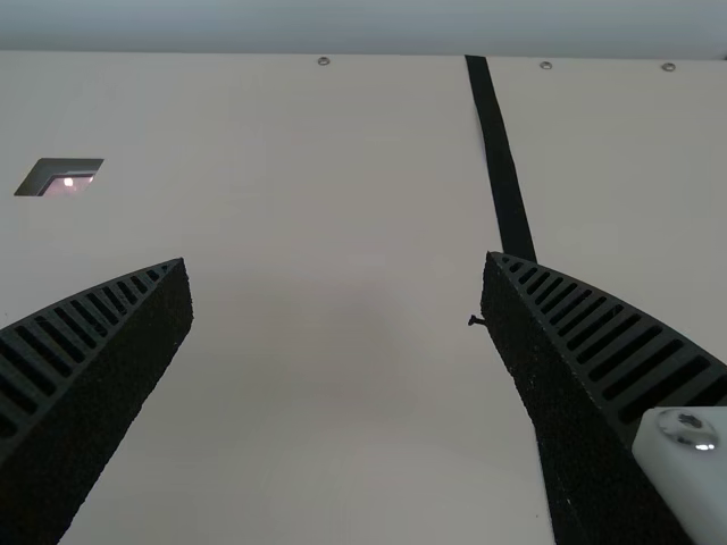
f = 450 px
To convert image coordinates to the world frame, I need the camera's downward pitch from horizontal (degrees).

53

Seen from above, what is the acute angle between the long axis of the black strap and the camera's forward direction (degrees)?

3

